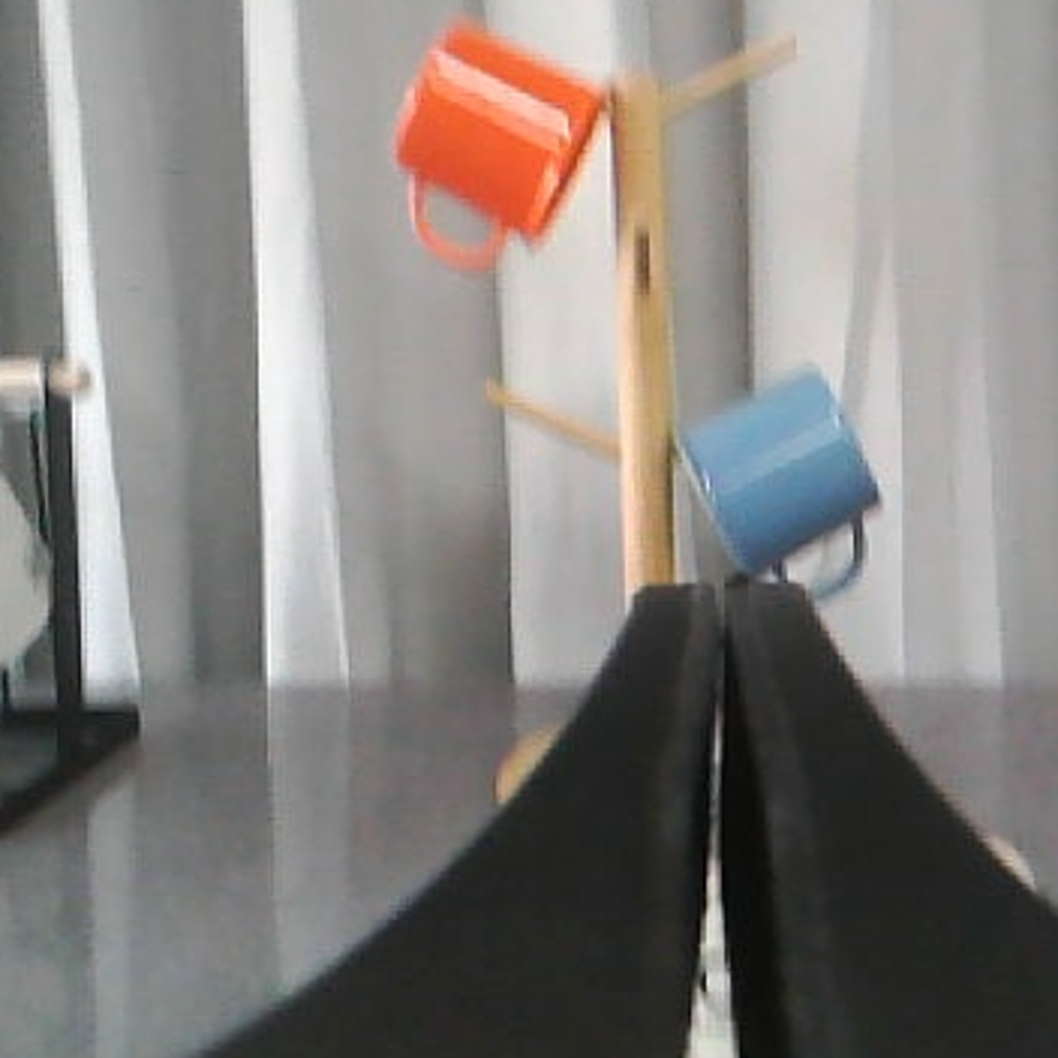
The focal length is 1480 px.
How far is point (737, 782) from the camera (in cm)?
9.3
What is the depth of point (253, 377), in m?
0.824
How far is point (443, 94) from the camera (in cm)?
59.6
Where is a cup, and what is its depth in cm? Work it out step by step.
Position in the image: (494, 124)
Endpoints: (401, 113), (562, 194)
Apparent size = √((562 − 401)² + (194 − 113)²) = 180 px
Actual size ≈ 7.3 cm
Distance = focal length × actual size ÷ apparent size = 1480 × 7.3 ÷ 180 = 60.0 cm
